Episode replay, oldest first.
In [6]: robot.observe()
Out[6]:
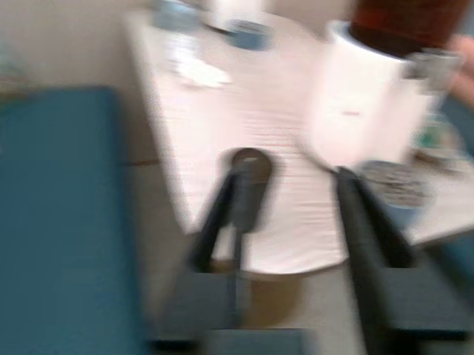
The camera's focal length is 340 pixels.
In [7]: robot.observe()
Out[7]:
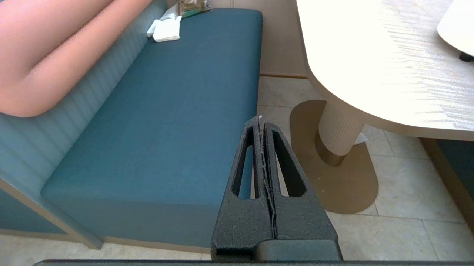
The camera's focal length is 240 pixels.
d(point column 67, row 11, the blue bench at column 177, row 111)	377 mm
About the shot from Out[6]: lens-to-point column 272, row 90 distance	926 mm
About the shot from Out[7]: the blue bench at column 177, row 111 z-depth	789 mm
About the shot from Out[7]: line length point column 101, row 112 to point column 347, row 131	970 mm
